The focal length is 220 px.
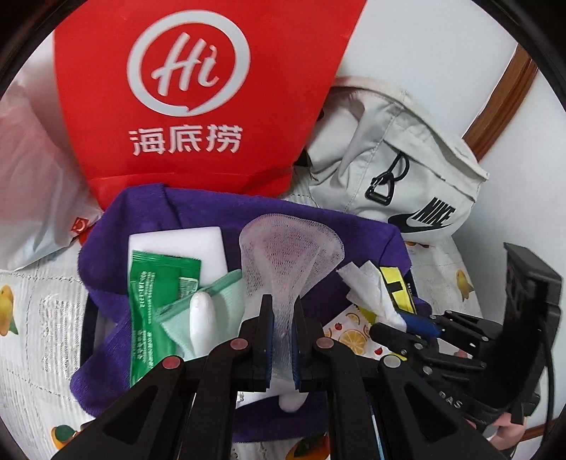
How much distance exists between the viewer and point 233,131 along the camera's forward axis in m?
0.157

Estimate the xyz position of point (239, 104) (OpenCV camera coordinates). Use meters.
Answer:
(-0.030, -0.107, 0.137)

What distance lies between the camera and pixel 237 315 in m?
0.138

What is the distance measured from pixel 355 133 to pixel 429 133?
3.42 inches

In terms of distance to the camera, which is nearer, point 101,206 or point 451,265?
point 101,206

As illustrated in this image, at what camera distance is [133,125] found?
12.2cm

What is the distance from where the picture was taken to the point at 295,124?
167 mm

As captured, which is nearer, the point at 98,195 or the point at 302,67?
the point at 302,67

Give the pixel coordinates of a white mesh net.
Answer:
(291, 248)

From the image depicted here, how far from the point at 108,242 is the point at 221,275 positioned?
0.355 ft

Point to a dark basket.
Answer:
[86, 325]

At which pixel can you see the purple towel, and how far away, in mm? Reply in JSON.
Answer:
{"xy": [197, 215], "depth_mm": 201}

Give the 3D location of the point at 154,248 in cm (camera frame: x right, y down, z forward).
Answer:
(-9.5, 0.2, 14.5)

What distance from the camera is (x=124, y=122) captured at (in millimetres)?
117

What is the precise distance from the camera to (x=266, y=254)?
0.413 feet

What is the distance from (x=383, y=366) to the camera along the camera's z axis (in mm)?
61

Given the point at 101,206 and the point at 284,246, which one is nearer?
the point at 284,246

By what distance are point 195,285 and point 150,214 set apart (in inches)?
3.65

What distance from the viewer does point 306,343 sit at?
0.078m

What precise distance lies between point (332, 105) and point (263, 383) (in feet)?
0.811
